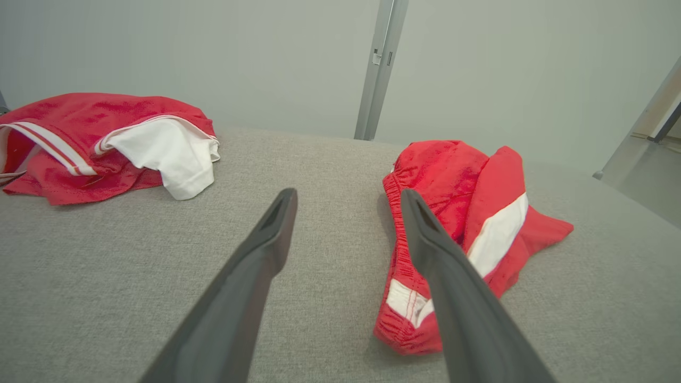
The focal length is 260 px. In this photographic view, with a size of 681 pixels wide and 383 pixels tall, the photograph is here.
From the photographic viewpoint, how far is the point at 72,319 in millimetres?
161

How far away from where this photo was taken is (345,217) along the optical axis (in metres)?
0.280

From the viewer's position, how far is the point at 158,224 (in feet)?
0.769

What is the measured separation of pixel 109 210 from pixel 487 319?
312mm

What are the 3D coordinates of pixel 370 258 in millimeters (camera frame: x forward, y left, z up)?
(240, -28, -71)

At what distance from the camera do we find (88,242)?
0.208 metres

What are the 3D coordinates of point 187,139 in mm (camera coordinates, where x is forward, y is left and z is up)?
(288, 172, 48)

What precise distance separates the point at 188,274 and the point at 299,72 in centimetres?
61.9

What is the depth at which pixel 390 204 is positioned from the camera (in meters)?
0.263

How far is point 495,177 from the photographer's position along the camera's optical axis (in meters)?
0.280

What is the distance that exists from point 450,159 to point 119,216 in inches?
13.38

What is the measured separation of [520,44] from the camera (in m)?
0.714

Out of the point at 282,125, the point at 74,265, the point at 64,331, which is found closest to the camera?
the point at 64,331

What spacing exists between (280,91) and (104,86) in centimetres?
47.4

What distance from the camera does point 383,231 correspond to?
10.67 inches

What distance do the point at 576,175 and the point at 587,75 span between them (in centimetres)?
47.9

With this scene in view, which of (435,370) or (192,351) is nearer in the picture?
(192,351)

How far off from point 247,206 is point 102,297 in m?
0.132

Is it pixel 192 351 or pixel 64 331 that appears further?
pixel 64 331

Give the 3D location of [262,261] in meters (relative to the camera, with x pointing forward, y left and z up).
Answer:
(0.076, 0.023, -0.023)

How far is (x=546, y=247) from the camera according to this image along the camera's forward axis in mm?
293

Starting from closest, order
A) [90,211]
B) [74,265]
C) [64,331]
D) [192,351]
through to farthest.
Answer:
1. [192,351]
2. [64,331]
3. [74,265]
4. [90,211]

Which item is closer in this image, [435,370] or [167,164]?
[435,370]
